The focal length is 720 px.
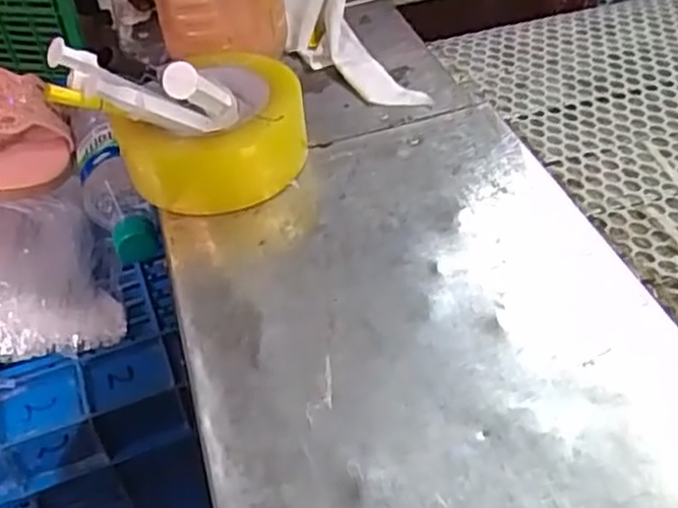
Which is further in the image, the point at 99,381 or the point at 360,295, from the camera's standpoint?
the point at 99,381

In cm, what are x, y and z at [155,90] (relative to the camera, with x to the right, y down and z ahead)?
(-11.1, -9.8, 43.4)

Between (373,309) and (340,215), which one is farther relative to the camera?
(340,215)

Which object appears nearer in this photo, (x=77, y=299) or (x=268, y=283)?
(x=268, y=283)

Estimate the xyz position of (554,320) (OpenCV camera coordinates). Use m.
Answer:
(0.113, 0.035, 0.377)

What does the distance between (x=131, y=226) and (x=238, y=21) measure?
16.9cm

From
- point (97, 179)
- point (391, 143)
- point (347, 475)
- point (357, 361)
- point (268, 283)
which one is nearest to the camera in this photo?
point (347, 475)

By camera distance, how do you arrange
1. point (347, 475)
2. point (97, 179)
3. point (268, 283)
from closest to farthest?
point (347, 475), point (268, 283), point (97, 179)

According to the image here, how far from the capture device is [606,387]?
1.133 ft

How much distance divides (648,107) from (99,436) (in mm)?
484

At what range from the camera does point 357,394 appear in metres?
0.359

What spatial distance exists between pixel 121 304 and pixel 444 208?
0.259 m

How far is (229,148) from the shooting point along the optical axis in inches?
17.06

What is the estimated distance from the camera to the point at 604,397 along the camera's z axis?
342 mm

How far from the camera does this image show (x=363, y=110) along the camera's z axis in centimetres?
52.7

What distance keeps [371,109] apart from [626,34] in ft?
0.939

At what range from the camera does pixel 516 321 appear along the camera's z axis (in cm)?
37.8

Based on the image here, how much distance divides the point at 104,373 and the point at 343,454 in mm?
240

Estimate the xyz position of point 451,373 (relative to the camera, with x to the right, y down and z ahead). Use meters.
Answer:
(0.057, 0.060, 0.361)

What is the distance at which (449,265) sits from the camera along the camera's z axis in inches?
16.00

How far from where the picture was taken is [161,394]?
0.490 meters

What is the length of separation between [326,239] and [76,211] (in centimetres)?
26.5

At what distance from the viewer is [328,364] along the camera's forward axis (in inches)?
14.60
